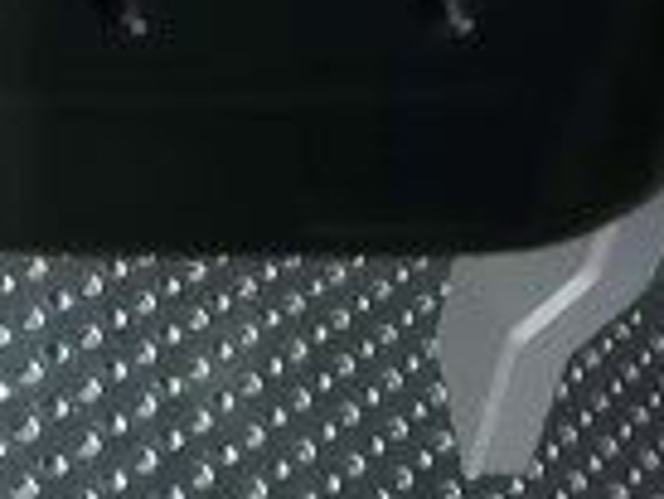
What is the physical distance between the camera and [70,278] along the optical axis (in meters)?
0.467

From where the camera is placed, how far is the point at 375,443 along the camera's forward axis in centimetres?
50.9

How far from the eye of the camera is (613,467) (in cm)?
57.4

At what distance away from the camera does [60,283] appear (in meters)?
0.464

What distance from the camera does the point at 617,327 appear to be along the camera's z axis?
626 millimetres

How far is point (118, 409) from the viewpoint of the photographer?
450mm

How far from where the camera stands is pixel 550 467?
0.552 metres

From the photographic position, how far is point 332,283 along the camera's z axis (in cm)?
54.0

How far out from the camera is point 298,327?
51.6 centimetres
